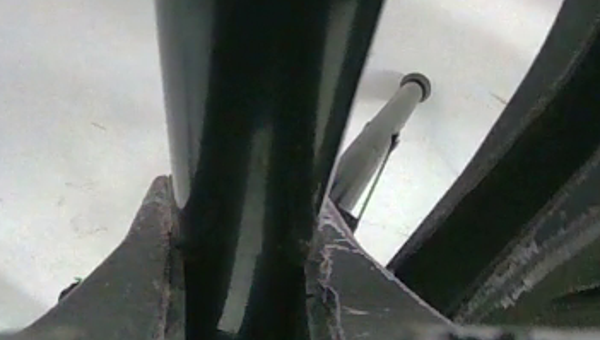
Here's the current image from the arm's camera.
<question>How far into the scene is pixel 117,204, counting from the camera, in cm? Format: JSON</question>
<answer>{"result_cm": 40.4}</answer>
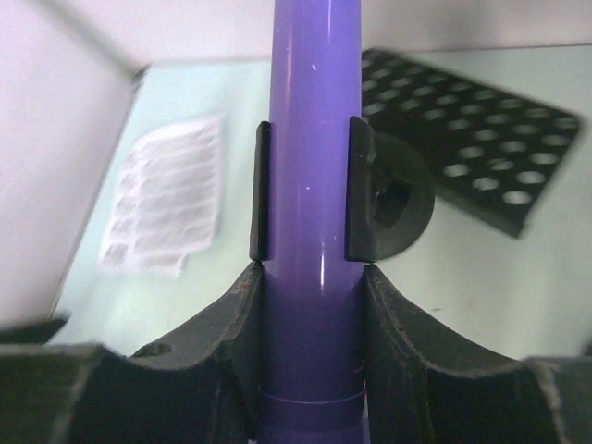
<question>How far into the scene is pixel 292,69, counting from the camera, in cm? Format: JSON</question>
<answer>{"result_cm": 12.5}</answer>
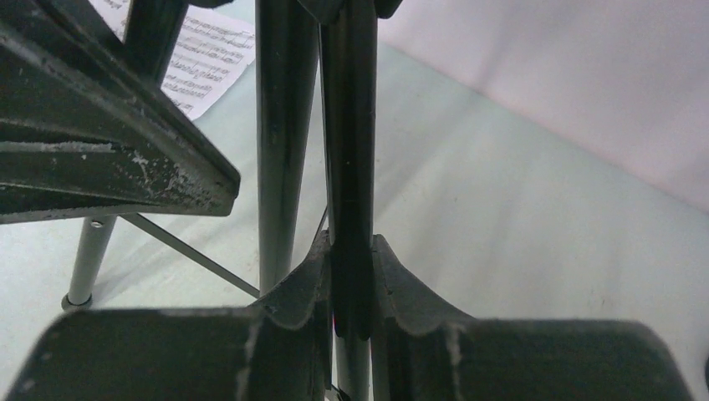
<question>How far into the scene is pixel 155,238, counting from the camera, in cm? Format: JSON</question>
<answer>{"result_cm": 32.4}</answer>
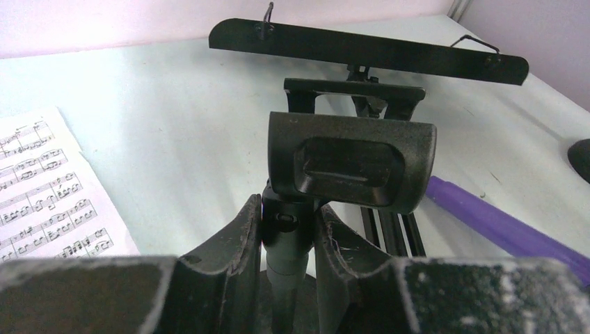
<question>How far into the scene is pixel 75,119, counting from the camera, in cm? Format: JSON</question>
<answer>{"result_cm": 37.4}</answer>
